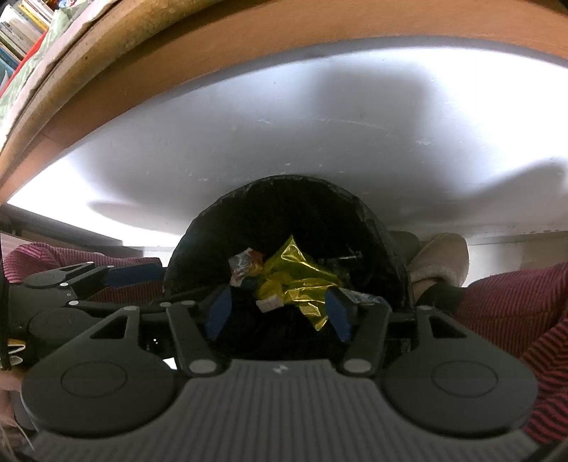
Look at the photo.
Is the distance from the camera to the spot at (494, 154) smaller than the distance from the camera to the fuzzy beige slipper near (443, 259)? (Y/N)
Y
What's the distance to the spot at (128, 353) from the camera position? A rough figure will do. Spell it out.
Five centimetres
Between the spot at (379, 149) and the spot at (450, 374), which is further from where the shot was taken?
The spot at (379, 149)
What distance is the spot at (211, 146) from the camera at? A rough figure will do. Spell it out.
Twenty-four centimetres
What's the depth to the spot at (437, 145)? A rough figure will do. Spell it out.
Twenty-one centimetres
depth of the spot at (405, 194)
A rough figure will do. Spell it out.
Thirty-two centimetres
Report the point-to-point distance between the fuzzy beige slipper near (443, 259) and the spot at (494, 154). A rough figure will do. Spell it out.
Twenty-one centimetres
